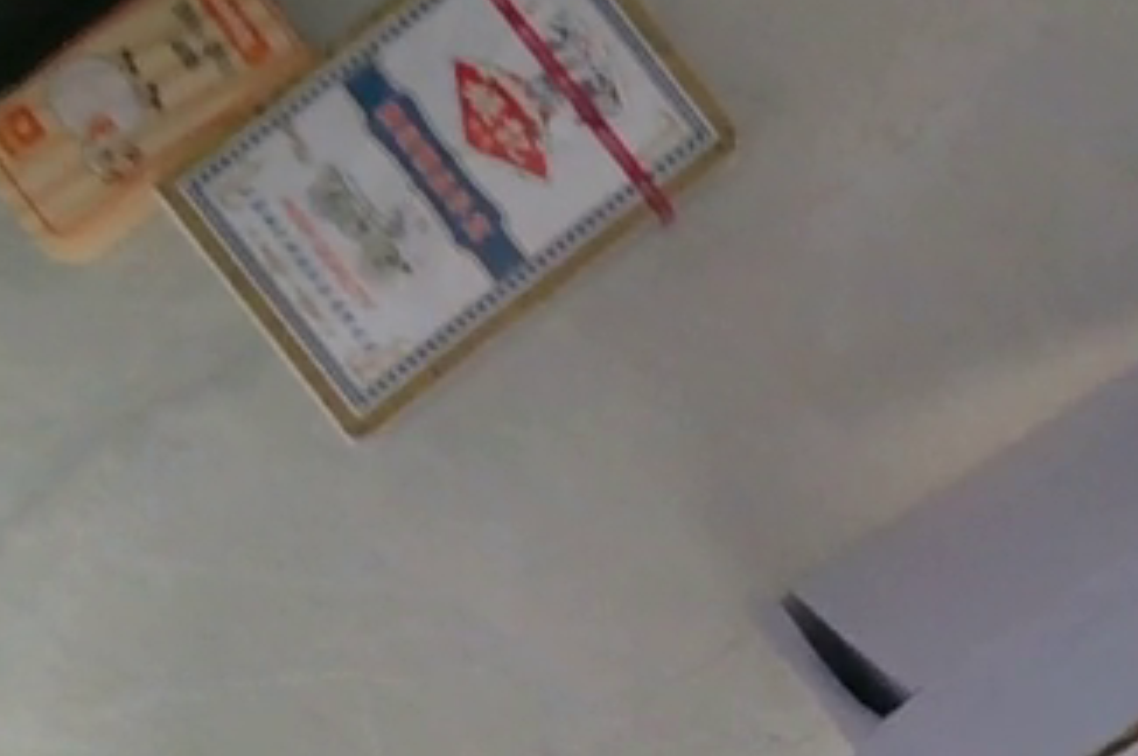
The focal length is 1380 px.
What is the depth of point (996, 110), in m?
0.264
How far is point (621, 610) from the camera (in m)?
0.264
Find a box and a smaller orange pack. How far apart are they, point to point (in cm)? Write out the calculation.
Box: pixel (505, 124), depth ≈ 24.3 cm
Smaller orange pack: pixel (78, 145), depth ≈ 24.5 cm
Gap in the image plane ≈ 7.7 cm
Depth gap = 24.5 − 24.3 = 0.2 cm
Straight-line distance = √(gap in the image plane² + depth gap²) = √(7.7² + 0.2²) = 7.7 cm
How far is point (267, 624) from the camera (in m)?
0.262
